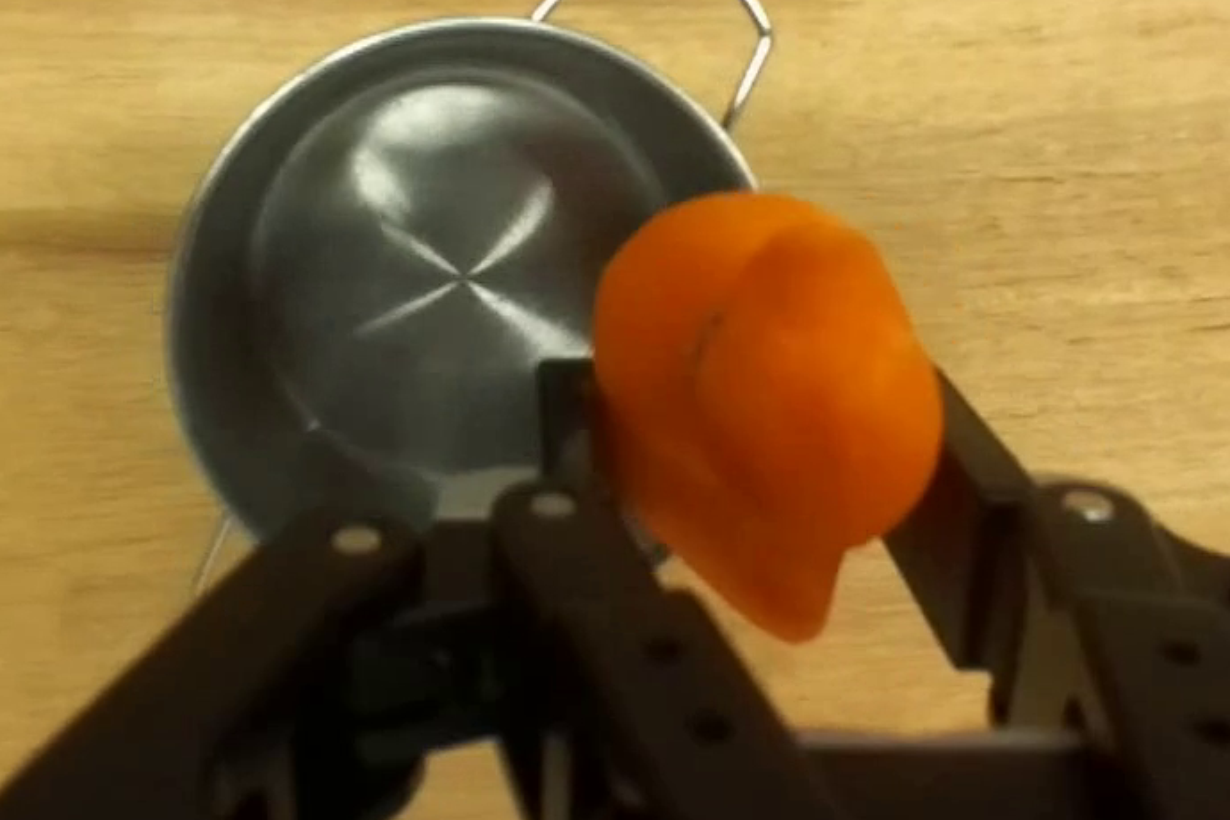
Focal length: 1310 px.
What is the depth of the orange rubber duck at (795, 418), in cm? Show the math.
Physical size ≈ 4.4 cm
Edges: (605, 273), (912, 508)
Apparent size = √((912 - 605)² + (508 - 273)²) = 387 px
Depth = focal length × physical size / apparent size = 1310 × 4.4 / 387 = 14.9 cm
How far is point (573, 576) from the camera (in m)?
0.111
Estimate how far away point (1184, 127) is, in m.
0.273
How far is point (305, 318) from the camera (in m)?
0.229
